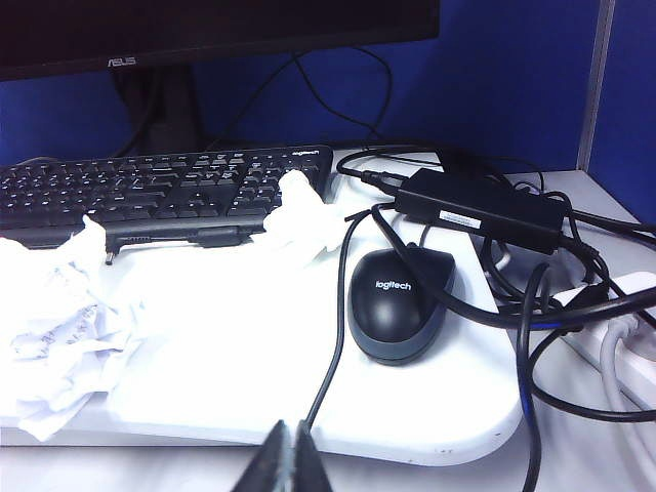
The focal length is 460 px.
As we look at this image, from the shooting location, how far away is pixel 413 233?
38.4 cm

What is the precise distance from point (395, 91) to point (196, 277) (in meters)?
0.368

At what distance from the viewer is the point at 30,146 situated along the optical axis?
2.202 feet

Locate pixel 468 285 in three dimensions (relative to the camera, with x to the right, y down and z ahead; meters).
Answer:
(0.091, 0.028, 0.315)

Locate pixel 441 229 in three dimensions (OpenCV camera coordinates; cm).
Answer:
(8.9, -1.3, 38.7)

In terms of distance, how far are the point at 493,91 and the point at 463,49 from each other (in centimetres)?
6.5

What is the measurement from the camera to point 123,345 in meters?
0.262

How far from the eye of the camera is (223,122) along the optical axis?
2.053 feet

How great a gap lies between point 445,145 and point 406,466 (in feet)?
1.459

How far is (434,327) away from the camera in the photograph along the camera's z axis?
0.256m

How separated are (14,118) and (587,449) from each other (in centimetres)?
76.4

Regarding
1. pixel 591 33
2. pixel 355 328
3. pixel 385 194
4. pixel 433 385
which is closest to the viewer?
pixel 433 385

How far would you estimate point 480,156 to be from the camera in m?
0.624

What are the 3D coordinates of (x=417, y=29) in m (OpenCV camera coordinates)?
(0.076, -0.196, 0.426)

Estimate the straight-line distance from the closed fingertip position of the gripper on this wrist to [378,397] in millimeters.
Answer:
150

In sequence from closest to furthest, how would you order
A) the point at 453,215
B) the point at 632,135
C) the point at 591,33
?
the point at 453,215 < the point at 632,135 < the point at 591,33

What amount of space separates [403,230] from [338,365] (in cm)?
16.3

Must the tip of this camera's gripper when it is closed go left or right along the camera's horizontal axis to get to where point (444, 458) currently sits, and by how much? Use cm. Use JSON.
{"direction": "right", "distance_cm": 5.9}

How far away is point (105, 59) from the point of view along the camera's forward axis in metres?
0.462

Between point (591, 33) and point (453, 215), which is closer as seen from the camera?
point (453, 215)

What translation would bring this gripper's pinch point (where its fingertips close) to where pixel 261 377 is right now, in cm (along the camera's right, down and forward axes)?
(-3.1, 3.6, 16.1)

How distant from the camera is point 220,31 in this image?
0.440m

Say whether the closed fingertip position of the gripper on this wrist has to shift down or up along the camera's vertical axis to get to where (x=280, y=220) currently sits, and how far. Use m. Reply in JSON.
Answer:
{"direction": "up", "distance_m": 0.056}

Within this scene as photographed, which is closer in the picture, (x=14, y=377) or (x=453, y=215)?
(x=14, y=377)

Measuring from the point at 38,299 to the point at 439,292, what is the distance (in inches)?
8.92

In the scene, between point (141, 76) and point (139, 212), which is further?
point (141, 76)

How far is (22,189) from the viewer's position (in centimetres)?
49.4
